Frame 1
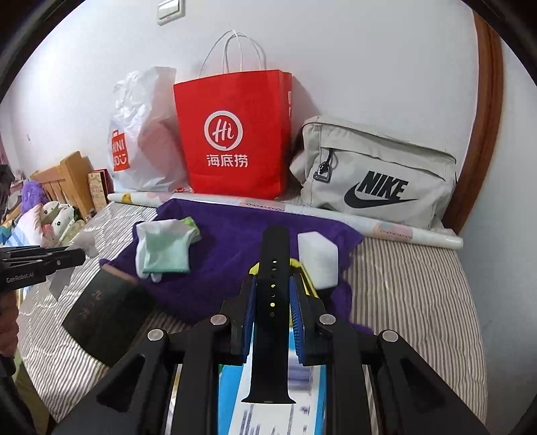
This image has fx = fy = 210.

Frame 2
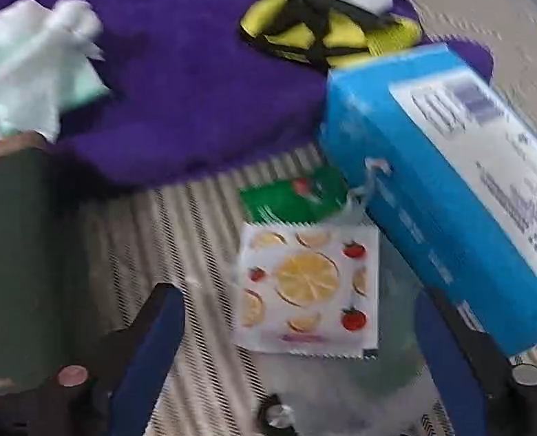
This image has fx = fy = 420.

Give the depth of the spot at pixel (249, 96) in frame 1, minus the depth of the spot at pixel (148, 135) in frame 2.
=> 12.1 centimetres
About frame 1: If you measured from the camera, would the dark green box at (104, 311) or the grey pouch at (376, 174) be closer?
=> the dark green box
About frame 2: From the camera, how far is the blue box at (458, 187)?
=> 16.6 centimetres
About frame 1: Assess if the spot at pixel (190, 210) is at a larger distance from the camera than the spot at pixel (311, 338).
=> yes
